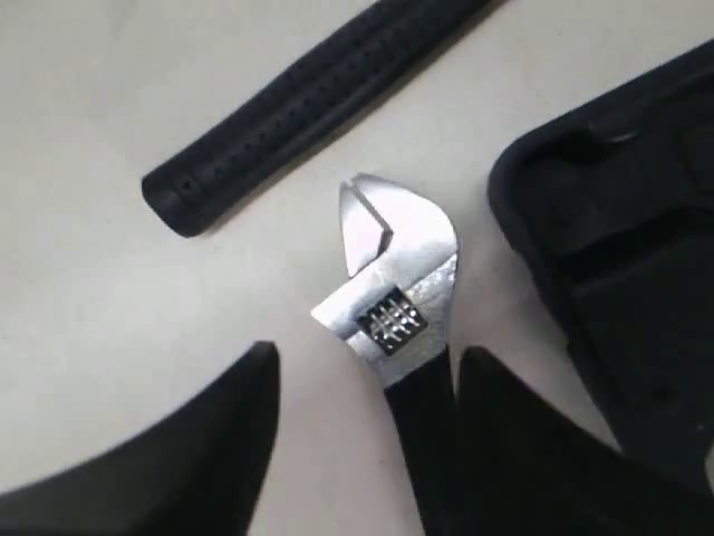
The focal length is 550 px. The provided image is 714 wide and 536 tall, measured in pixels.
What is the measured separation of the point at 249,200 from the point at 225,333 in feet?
0.143

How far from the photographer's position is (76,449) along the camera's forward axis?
17.8 cm

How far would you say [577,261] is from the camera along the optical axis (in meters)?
0.150

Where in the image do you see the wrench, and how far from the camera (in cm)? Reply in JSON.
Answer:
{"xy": [396, 303], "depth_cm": 16.8}

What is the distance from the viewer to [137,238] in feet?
0.588

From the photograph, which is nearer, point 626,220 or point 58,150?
point 626,220

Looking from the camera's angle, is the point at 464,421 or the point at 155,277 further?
the point at 155,277

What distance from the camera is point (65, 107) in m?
0.181

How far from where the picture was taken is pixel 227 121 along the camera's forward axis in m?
0.173

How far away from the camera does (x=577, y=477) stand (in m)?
0.069

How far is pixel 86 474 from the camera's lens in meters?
0.066

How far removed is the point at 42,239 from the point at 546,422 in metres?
0.164

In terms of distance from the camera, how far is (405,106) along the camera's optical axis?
0.176 m

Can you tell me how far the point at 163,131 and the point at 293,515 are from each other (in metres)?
0.130

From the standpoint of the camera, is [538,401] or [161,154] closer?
[538,401]

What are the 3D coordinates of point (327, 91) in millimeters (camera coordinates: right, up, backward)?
(-9, 48, -172)

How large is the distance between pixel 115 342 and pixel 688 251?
16.9 cm

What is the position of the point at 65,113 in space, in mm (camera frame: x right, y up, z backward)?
(-95, 43, -181)
